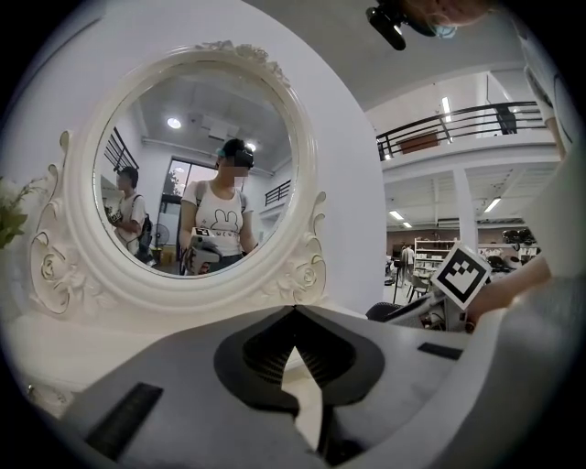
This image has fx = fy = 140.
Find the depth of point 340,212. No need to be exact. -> approx. 49 cm
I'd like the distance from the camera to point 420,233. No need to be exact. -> approx. 477 cm
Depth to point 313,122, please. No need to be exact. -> approx. 41 cm
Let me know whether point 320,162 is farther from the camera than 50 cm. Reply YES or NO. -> NO
